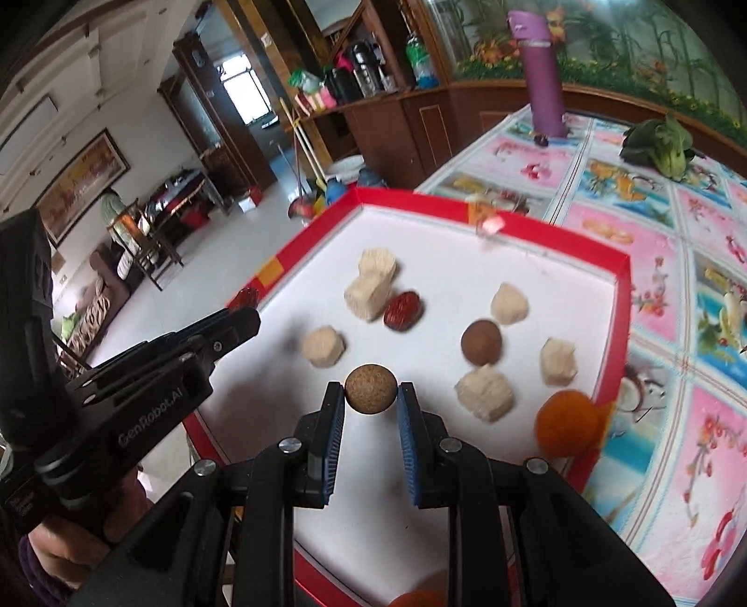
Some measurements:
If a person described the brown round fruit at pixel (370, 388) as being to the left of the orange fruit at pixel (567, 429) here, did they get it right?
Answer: yes
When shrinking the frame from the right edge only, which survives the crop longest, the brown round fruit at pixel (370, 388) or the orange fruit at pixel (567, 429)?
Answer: the brown round fruit
